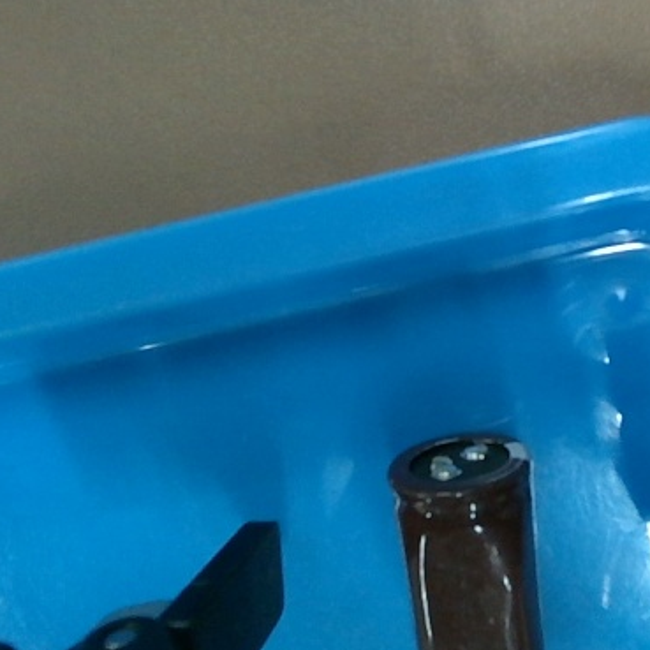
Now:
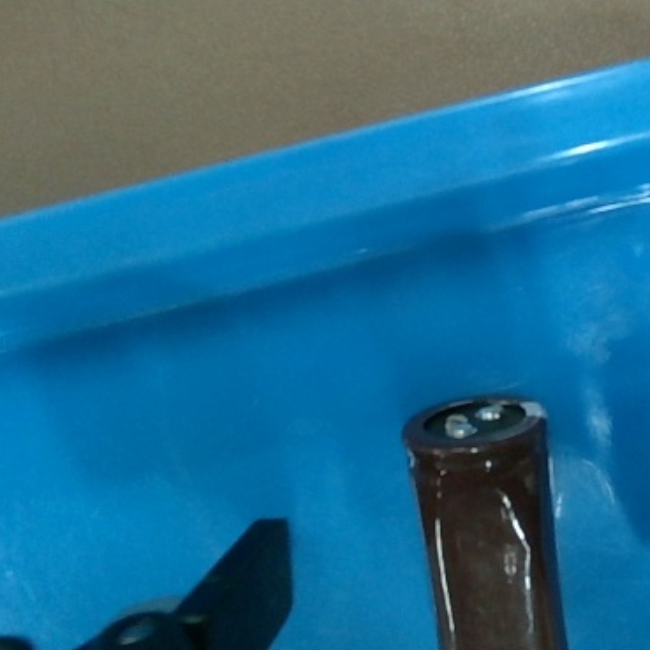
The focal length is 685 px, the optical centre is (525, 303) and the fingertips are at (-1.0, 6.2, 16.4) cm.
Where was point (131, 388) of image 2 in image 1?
[133, 413]
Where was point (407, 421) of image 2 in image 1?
[395, 458]
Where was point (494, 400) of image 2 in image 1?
[479, 439]
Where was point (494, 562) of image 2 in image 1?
[475, 603]
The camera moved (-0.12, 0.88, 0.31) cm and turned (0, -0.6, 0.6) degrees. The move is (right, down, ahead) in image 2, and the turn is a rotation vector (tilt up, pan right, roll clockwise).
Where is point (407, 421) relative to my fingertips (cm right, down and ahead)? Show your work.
Same point in image 1: (395, 458)
Lens distortion: small
With the camera's turn undone = (395, 458) rotated by (0, 0.6, -0.6) degrees = (404, 459)
Disparity in y = 459 - 421 = 38 px
Pixels from centre = 459 - 303 = 156 px
Depth = (focal length * move down - pixels from centre * move ahead) / disparity = (685 * 0.88 - 156 * 0.31) / 38 = (602.8 - 48.36) / 38 = 554.44 / 38 = 14.6 cm
Right of the camera = (x - centre x) * depth / focal length = (407 - 525) * 14.6 / 685 = -2.5 cm
Down from the camera = (y - centre y) * depth / focal length = (421 - 303) * 14.6 / 685 = 2.5 cm
From the fingertips = (right, down, depth) - fingertips = (-2.5, 2.5, 14.6) - (-1.0, 6.2, 16.4) = (-1.5, -3.7, -1.8) cm
Is that point where the fingertips would close? no
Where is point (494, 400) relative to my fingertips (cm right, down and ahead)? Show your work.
Same point in image 1: (479, 439)
Lens distortion: small
With the camera's turn undone = (479, 439) rotated by (0, 0.6, -0.6) degrees = (488, 439)
Disparity in y = 439 - 400 = 39 px
Pixels from centre = 439 - 303 = 136 px
Depth = (focal length * move down - pixels from centre * move ahead) / disparity = (685 * 0.88 - 136 * 0.31) / 39 = (602.8 - 42.16) / 39 = 560.64 / 39 = 14.4 cm
Right of the camera = (x - centre x) * depth / focal length = (494 - 525) * 14.4 / 685 = -0.7 cm
Down from the camera = (y - centre y) * depth / focal length = (400 - 303) * 14.4 / 685 = 2.0 cm
From the fingertips = (right, down, depth) - fingertips = (-0.7, 2.0, 14.4) - (-1.0, 6.2, 16.4) = (0.3, -4.2, -2.0) cm
Is that point where the fingertips would close? no
